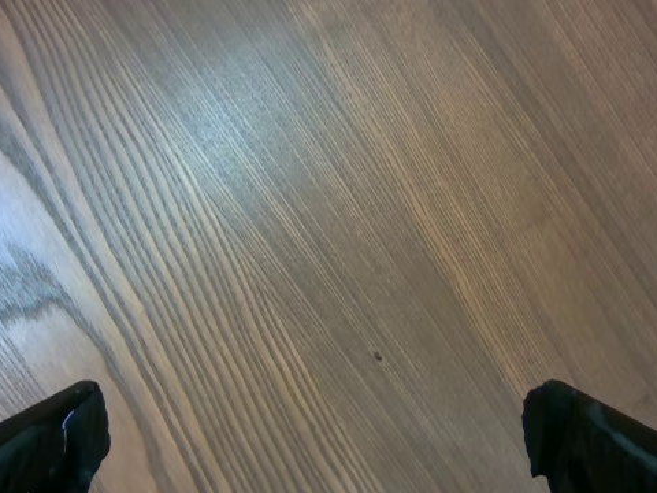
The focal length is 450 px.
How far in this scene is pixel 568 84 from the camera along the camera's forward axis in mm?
361

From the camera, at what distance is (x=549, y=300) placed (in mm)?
343

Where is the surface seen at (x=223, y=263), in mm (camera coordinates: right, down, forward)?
(-72, 12, 304)

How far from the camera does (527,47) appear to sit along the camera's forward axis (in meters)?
0.36

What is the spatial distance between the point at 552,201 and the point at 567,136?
5.6 centimetres

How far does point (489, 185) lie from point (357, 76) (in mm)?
130

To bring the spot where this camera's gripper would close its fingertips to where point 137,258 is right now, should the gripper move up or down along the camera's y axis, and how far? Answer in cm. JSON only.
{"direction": "up", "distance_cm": 2.6}

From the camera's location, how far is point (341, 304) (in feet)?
1.03

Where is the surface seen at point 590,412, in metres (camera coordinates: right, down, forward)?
(0.046, 0.029, 0.078)

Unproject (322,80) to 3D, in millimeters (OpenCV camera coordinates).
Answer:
(-5, -122, 326)

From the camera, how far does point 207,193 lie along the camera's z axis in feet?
1.00

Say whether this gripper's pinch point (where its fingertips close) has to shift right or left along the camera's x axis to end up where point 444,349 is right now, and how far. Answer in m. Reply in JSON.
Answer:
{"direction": "right", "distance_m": 0.086}

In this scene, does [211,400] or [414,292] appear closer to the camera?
[211,400]

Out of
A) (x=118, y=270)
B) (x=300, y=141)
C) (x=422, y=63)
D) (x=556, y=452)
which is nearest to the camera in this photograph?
(x=556, y=452)

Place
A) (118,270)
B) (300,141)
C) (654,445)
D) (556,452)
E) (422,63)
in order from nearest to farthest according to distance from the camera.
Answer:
(654,445)
(556,452)
(118,270)
(300,141)
(422,63)

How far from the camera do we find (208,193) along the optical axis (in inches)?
12.03

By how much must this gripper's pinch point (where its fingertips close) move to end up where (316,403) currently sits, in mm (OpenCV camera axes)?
(-7, 75, 212)

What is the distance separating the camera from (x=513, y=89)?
1.156ft

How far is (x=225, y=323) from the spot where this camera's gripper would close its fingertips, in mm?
218

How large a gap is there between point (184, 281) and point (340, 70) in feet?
0.62

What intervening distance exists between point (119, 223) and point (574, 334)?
1.130ft

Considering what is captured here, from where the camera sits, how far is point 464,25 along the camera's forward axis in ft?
1.15

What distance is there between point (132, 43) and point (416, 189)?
226 millimetres

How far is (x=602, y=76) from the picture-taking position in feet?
1.21

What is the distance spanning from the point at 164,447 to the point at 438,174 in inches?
10.63

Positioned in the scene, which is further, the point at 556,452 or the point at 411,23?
the point at 411,23

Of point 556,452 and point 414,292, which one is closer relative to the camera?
point 556,452
